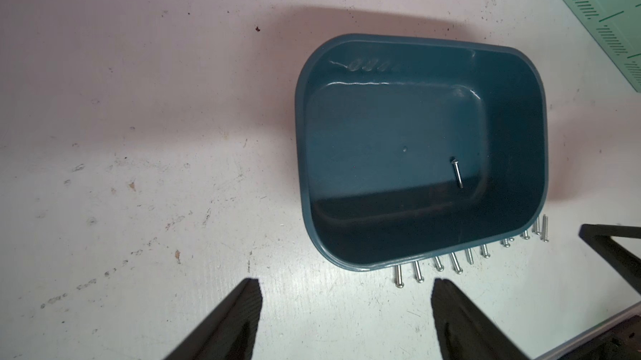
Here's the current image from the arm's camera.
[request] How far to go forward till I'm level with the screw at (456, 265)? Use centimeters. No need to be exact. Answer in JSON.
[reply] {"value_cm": 13}
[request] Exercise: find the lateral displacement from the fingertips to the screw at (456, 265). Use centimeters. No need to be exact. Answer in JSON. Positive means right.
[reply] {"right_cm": 13}
